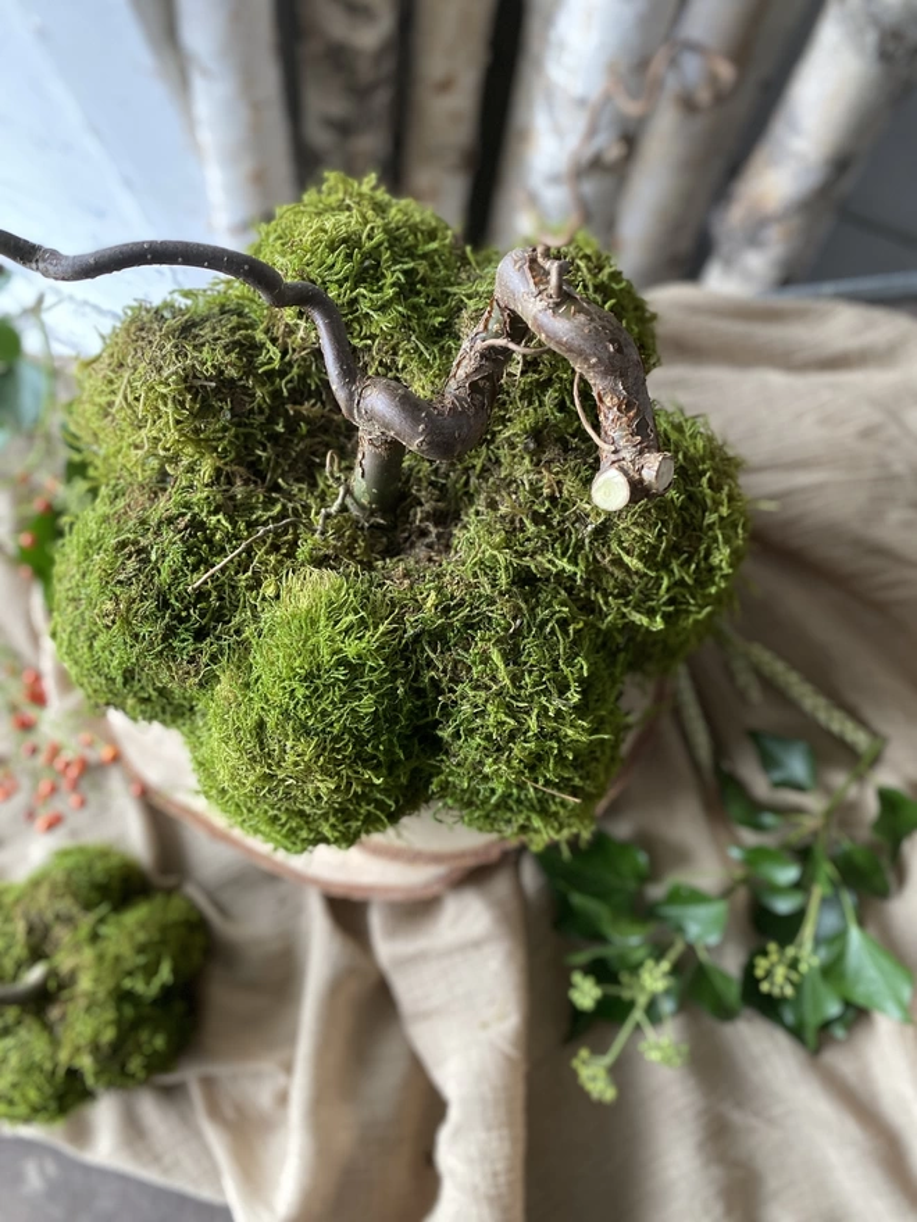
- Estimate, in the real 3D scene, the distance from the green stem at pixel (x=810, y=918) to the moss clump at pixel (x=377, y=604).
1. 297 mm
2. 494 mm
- 1
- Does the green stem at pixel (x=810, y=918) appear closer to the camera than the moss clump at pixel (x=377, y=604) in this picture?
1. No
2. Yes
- 1
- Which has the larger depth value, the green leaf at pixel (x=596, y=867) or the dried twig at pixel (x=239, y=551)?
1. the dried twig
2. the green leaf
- 2
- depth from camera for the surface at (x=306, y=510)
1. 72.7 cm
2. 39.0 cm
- 2
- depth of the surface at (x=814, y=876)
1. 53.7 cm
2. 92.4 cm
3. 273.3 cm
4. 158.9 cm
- 1
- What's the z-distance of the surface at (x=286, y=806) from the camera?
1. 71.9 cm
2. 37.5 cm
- 2
